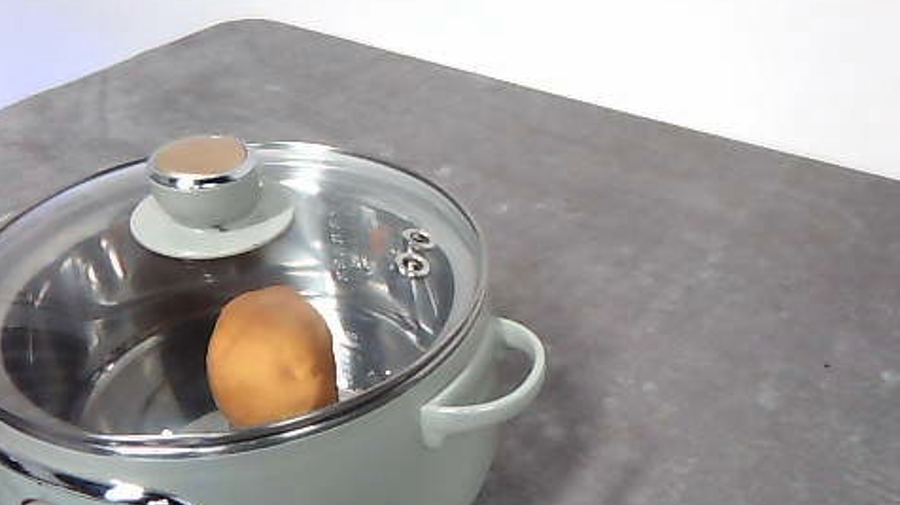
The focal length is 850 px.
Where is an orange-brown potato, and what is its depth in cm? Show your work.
Position in the image: (269, 347)
Edges: (209, 369), (332, 339)
Apparent size = sqrt((332 - 209)^2 + (369 - 339)^2) = 127 px
True size ≈ 6.0 cm
Depth = focal length * true size / apparent size = 850 * 6.0 / 127 = 40.2 cm
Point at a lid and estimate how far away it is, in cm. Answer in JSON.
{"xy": [80, 314], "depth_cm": 44.1}
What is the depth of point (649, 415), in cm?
53.0
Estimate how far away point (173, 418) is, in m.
0.476
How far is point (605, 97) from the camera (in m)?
0.872
